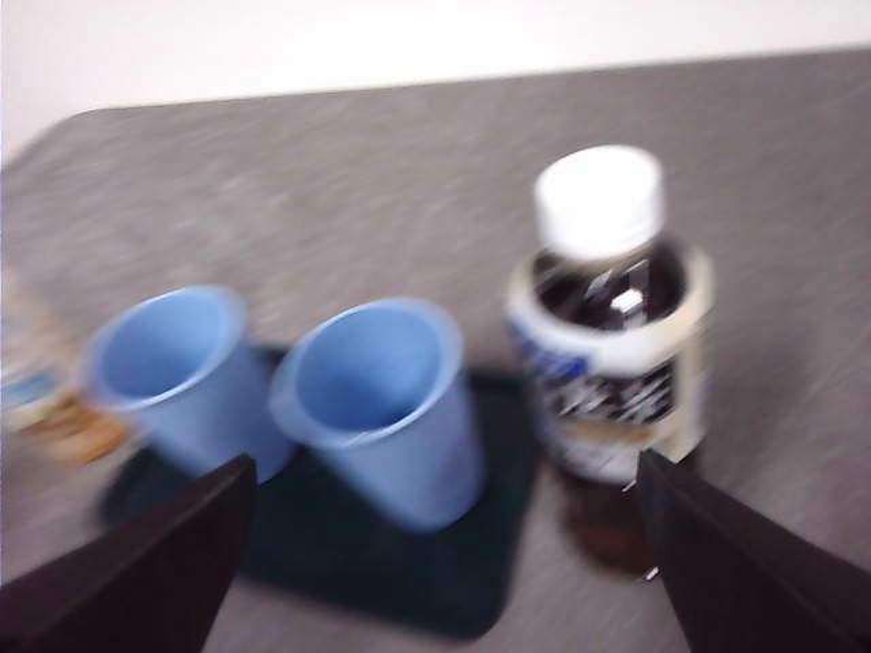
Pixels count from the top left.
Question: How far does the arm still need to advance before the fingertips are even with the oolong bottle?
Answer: 5.9cm

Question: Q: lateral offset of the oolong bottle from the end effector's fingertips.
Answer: Right 4.7cm

